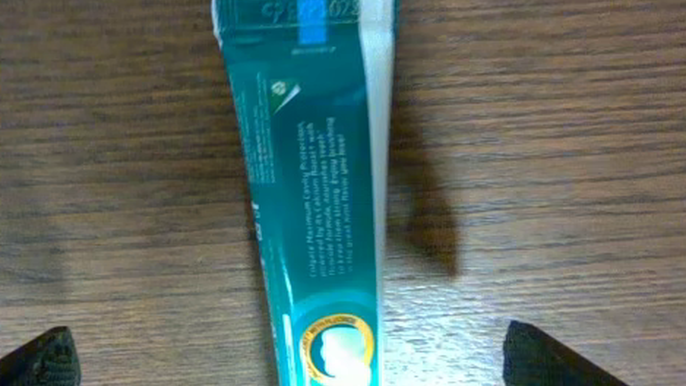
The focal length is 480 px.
| the teal toothpaste tube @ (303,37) vertical alignment error from the tool axis, hand camera | Up: 59 millimeters |
| the teal toothpaste tube lateral offset relative to the gripper | Right: 4 millimeters |
| fingertips to the teal toothpaste tube along approach axis | 13 millimeters |
